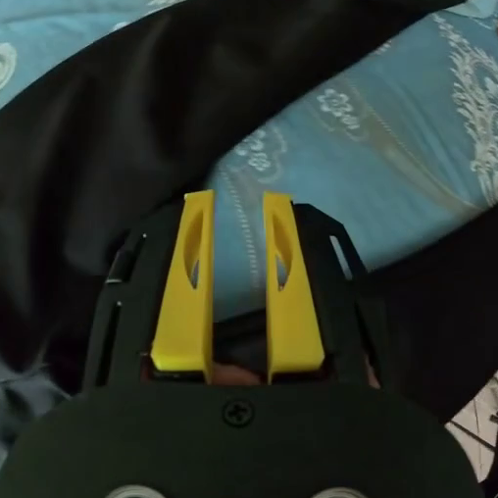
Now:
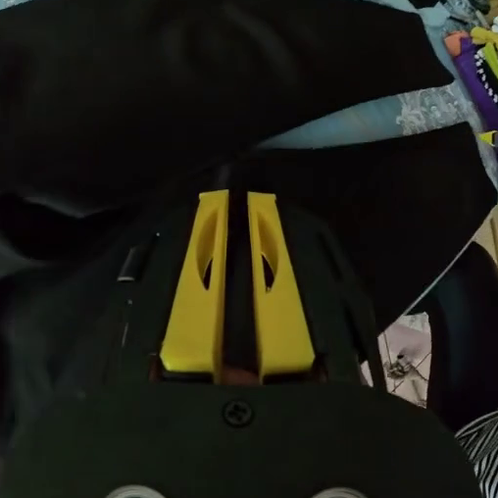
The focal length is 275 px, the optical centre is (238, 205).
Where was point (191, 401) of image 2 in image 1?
on the gripper
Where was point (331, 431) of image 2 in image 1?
on the gripper
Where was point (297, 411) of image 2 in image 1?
on the gripper
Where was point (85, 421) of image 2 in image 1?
on the gripper
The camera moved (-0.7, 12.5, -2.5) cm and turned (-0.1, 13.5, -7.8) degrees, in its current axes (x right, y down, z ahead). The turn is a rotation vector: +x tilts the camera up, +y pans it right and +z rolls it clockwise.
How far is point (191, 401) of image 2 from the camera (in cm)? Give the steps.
In image 1: it moves with the camera, so can't triangulate
Estimated depth: about 4.9 cm
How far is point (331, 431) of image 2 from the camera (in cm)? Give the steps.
In image 1: it moves with the camera, so can't triangulate
Estimated depth: about 4.3 cm
